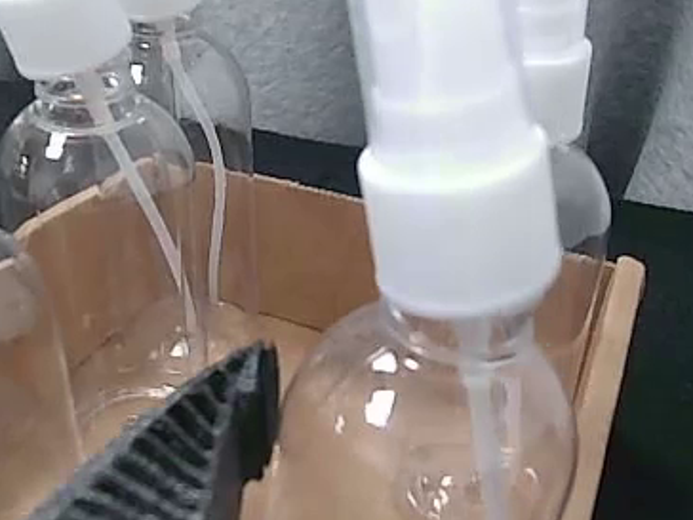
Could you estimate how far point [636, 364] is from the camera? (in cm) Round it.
26 centimeters
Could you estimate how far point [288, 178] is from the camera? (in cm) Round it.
34 centimeters
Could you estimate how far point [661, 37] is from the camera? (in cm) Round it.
37 centimeters
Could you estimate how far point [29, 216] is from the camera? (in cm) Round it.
18 centimeters
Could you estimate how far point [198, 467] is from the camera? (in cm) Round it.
10 centimeters
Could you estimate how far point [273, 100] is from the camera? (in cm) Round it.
43 centimeters
